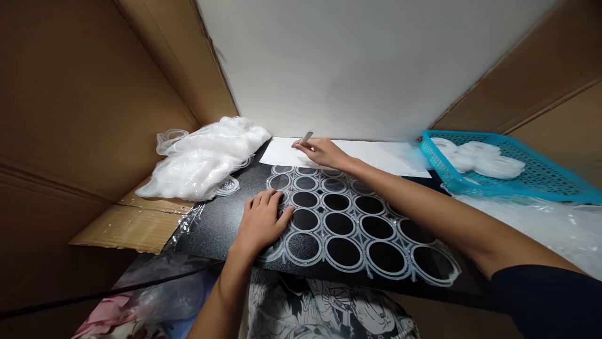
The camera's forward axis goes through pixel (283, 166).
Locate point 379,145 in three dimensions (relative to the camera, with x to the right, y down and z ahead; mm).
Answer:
(349, -103, 531)

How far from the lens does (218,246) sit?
290 millimetres

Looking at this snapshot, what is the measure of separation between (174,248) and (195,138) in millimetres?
321

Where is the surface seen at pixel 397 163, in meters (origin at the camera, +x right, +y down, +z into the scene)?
(0.353, -0.013, 0.453)

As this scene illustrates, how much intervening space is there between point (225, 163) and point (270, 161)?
132mm

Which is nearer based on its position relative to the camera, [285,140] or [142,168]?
[142,168]

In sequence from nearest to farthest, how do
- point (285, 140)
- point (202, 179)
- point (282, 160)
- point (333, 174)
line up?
point (202, 179) < point (333, 174) < point (282, 160) < point (285, 140)

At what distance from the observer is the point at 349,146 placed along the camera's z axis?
55.5 cm

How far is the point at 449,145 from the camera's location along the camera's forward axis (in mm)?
424

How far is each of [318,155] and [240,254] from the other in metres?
0.281

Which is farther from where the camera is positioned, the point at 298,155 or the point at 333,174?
the point at 298,155

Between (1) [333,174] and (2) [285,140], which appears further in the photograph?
(2) [285,140]

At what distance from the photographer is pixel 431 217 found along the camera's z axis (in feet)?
0.677

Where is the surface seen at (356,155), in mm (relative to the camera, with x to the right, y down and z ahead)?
(258, -51, 515)

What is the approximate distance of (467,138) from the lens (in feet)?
1.431

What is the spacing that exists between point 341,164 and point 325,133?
11.67 inches

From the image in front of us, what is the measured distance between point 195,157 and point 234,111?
0.816 feet

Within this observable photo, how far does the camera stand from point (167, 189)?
34.5 centimetres

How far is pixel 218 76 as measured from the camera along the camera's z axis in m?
0.397

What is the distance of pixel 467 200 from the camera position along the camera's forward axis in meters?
0.309

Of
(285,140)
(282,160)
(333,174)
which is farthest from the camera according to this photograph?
(285,140)

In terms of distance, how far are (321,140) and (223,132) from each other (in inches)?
12.04

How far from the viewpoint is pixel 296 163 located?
1.497 feet
